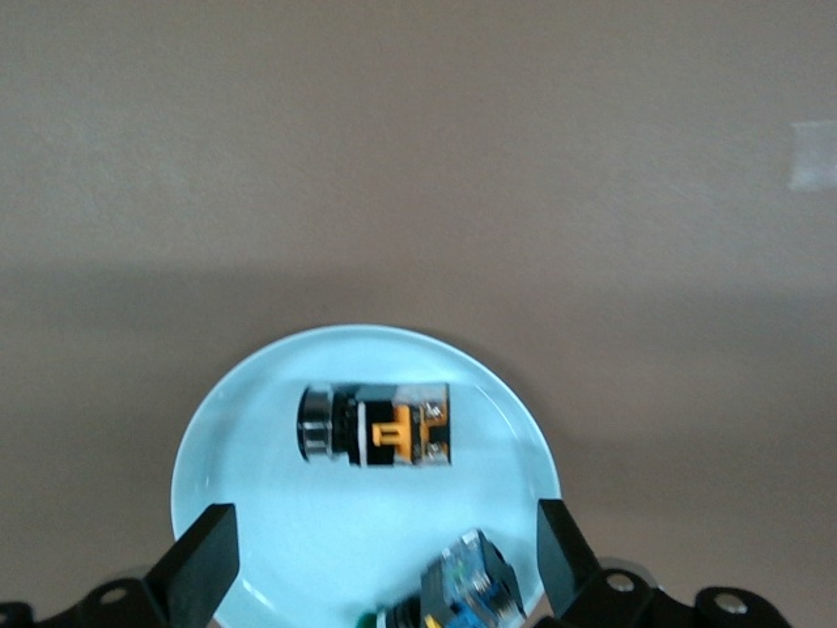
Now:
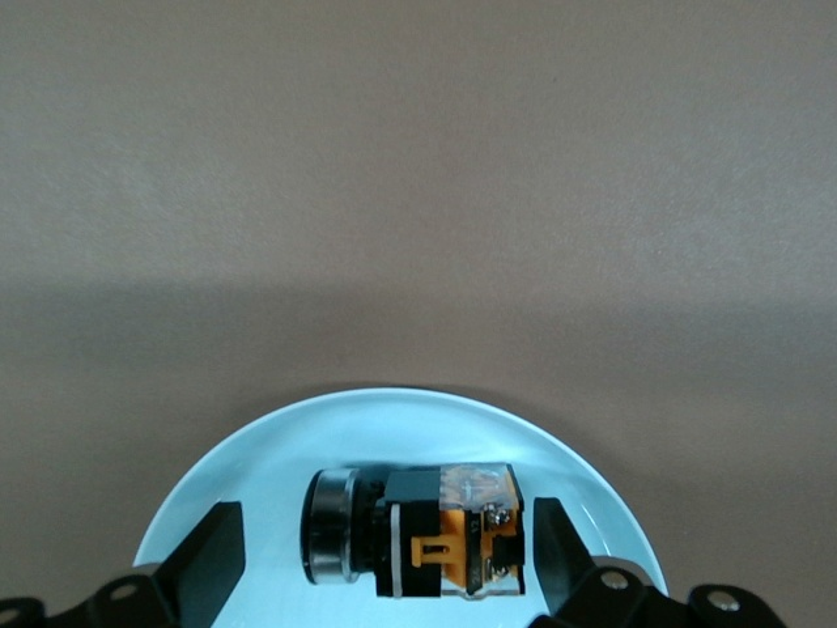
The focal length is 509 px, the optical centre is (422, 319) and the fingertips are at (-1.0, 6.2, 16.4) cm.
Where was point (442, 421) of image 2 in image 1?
[401, 352]
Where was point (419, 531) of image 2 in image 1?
[377, 420]
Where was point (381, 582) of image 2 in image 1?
[352, 455]
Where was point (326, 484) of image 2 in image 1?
[314, 394]
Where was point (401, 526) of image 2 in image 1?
[366, 417]
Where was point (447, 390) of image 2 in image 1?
[403, 327]
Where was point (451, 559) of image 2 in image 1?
[401, 441]
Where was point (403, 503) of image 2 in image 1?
[367, 401]
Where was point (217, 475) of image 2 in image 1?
[236, 390]
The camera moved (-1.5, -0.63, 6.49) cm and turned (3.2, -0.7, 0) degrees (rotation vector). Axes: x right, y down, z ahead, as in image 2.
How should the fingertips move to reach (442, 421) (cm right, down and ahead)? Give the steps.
Same point in image 1: (401, 352)
Lens distortion: small
Without the rotation = (401, 352) rotated by (-3.2, 0.7, 0) degrees = (407, 381)
Shift in y = 381 − 421 = -40 px
Pixels from centre = 381 − 319 = 62 px
Depth = (focal length × move down − pixels from centre × move ahead) ÷ shift = (509 × (-0.63) − 62 × 6.49) ÷ (-40) = (-320.67 − 402.38) ÷ (-40) = -723.05 ÷ (-40) = 18.1 cm
Right of the camera = (x − centre x) × depth ÷ focal length = (442 − 422) × 18.1 ÷ 509 = 0.7 cm
Down from the camera = (y − centre y) × depth ÷ focal length = (421 − 319) × 18.1 ÷ 509 = 3.6 cm
From the fingertips = (right, down, depth) − fingertips = (0.7, 3.6, 18.1) − (-1.0, 6.2, 16.4) = (1.7, -2.6, 1.7) cm
Would closing now pinch that exact spot? no
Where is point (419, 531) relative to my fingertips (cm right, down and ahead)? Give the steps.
Same point in image 1: (377, 420)
Lens distortion: small
Without the rotation = (377, 420) rotated by (-3.2, 0.7, 0) degrees = (383, 450)
Shift in y = 450 − 531 = -81 px
Pixels from centre = 450 − 319 = 131 px
Depth = (focal length × move down − pixels from centre × move ahead) ÷ shift = (509 × (-0.63) − 131 × 6.49) ÷ (-81) = (-320.67 − 850.19) ÷ (-81) = -1170.86 ÷ (-81) = 14.5 cm
Right of the camera = (x − centre x) × depth ÷ focal length = (419 − 422) × 14.5 ÷ 509 = -0.1 cm
Down from the camera = (y − centre y) × depth ÷ focal length = (531 − 319) × 14.5 ÷ 509 = 6.0 cm
From the fingertips = (right, down, depth) − fingertips = (-0.1, 6.0, 14.5) − (-1.0, 6.2, 16.4) = (0.9, -0.2, -1.9) cm
Would closing now pinch that exact spot? yes
